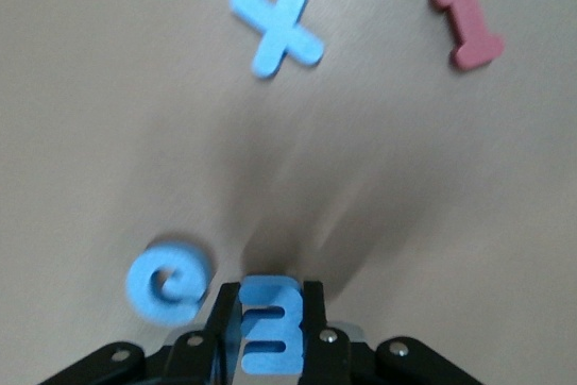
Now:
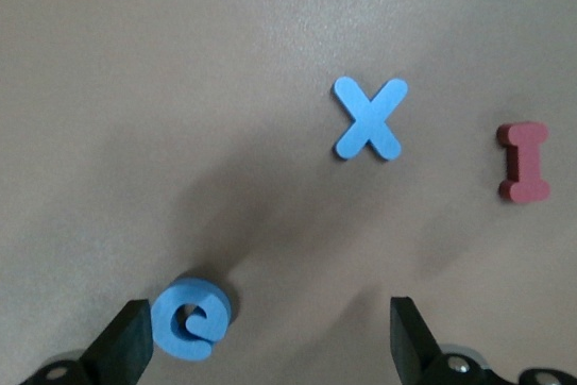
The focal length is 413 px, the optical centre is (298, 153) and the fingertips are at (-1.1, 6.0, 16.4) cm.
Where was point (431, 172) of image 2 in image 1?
[368, 63]
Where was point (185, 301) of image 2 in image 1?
[155, 266]
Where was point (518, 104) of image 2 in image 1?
out of view
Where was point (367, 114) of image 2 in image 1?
[275, 20]
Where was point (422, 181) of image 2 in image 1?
[360, 76]
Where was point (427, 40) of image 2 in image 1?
out of view
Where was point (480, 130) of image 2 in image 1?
[410, 0]
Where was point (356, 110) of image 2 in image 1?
[263, 19]
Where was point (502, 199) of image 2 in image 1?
[455, 70]
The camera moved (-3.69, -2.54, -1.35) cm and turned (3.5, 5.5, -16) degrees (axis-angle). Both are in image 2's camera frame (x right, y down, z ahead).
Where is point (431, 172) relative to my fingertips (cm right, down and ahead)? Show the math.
In image 1: (368, 63)
Lens distortion: small
Without the rotation = (368, 63) rotated by (-3.5, -5.5, 16) degrees = (346, 107)
Parallax in x = 346 - 431 = -85 px
Pixels from centre = 346 - 298 = 48 px
Depth = (focal length * move right - pixels from centre * move ahead) / parallax = (413 * (-3.69) - 48 * (-1.35)) / (-85) = (-1523.97 - (-64.8)) / (-85) = -1459.17 / (-85) = 17.2 cm
Right of the camera = (x - centre x) * depth / focal length = (431 - 298) * 17.2 / 413 = 5.5 cm
Down from the camera = (y - centre y) * depth / focal length = (172 - 153) * 17.2 / 413 = 0.8 cm
Offset = (right, down, depth) - fingertips = (5.5, 0.8, 17.2) - (-1.1, 6.0, 16.4) = (6.6, -5.2, 0.8) cm
Would closing now pinch that exact spot? no
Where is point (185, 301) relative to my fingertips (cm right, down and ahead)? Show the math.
In image 1: (155, 266)
Lens distortion: small
Without the rotation = (155, 266) rotated by (-3.5, -5.5, 16) degrees = (75, 246)
Parallax in x = 75 - 185 = -110 px
Pixels from centre = 75 - 298 = -223 px
Depth = (focal length * move right - pixels from centre * move ahead) / parallax = (413 * (-3.69) - (-223) * (-1.35)) / (-110) = (-1523.97 - 301.05) / (-110) = -1825.02 / (-110) = 16.6 cm
Right of the camera = (x - centre x) * depth / focal length = (185 - 298) * 16.6 / 413 = -4.5 cm
Down from the camera = (y - centre y) * depth / focal length = (301 - 153) * 16.6 / 413 = 5.9 cm
Offset = (right, down, depth) - fingertips = (-4.5, 5.9, 16.6) - (-1.1, 6.0, 16.4) = (-3.4, -0.1, 0.2) cm
Would closing now pinch that exact spot? maybe
